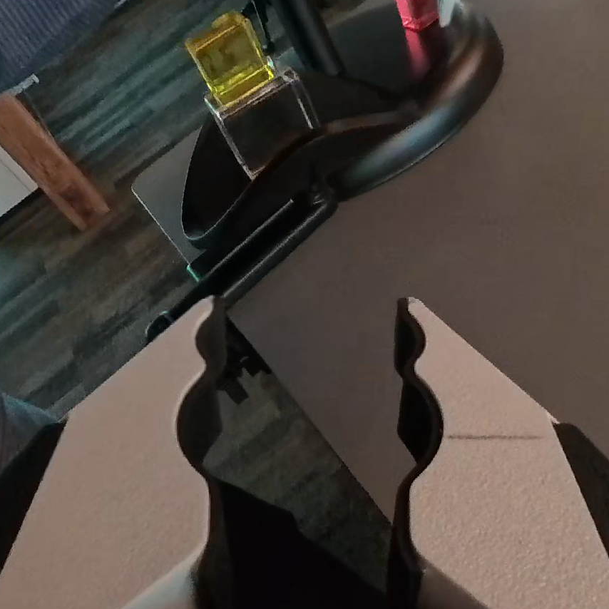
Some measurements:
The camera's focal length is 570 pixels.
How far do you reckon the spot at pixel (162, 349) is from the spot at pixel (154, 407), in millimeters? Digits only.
18
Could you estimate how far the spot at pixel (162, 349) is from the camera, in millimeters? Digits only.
113
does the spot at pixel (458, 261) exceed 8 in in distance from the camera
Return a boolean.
true
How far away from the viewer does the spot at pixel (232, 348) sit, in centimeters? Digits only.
36.2
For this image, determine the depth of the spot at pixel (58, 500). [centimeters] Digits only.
7.8
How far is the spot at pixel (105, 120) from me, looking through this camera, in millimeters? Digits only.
4126
